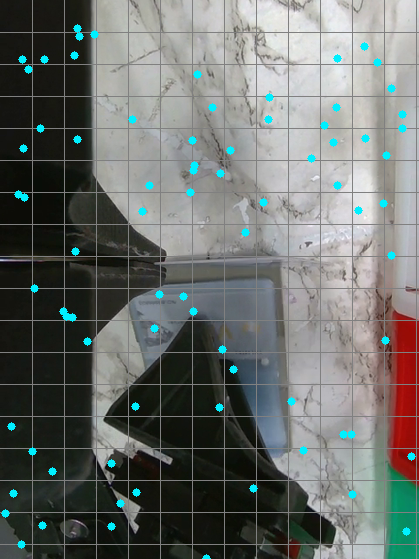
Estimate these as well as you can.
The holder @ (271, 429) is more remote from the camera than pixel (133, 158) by 69 mm.
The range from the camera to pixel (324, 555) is 352 mm.
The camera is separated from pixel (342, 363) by 264 mm.
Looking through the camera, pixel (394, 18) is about 183 mm away.
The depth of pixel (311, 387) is 274 mm.
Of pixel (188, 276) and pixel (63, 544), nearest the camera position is pixel (188, 276).
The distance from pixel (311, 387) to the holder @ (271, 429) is 49 mm.
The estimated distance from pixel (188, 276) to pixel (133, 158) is 80 mm.
